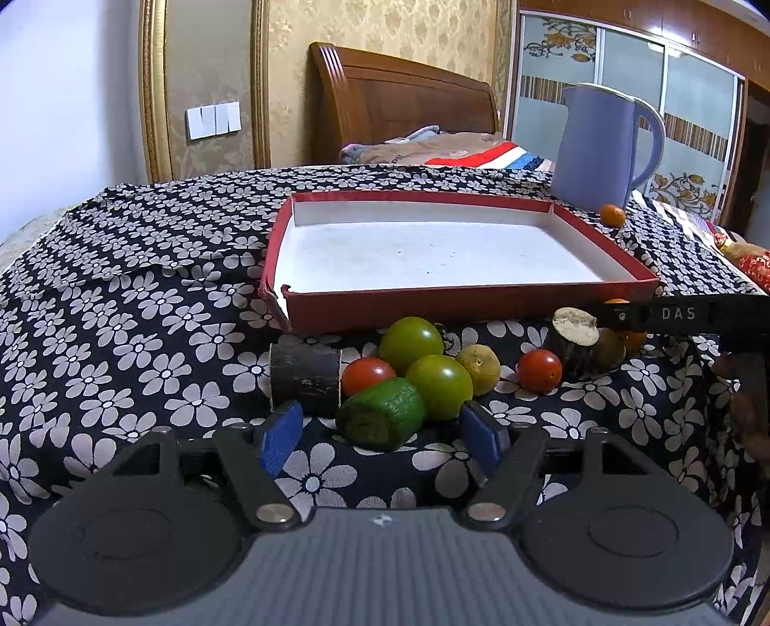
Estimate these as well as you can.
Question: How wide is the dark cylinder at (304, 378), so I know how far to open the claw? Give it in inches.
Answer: It's about 1.3 inches across.

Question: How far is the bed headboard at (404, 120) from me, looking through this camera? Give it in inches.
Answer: Depth: 56.7 inches.

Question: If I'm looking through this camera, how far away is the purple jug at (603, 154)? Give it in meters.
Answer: Around 0.487 meters.

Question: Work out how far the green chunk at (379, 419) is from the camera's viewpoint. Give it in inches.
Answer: Roughly 5.6 inches.

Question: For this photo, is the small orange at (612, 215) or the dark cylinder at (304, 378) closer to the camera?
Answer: The dark cylinder, I think.

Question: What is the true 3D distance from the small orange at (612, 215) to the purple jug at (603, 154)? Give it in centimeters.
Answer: Around 12.7 centimeters, point to point.

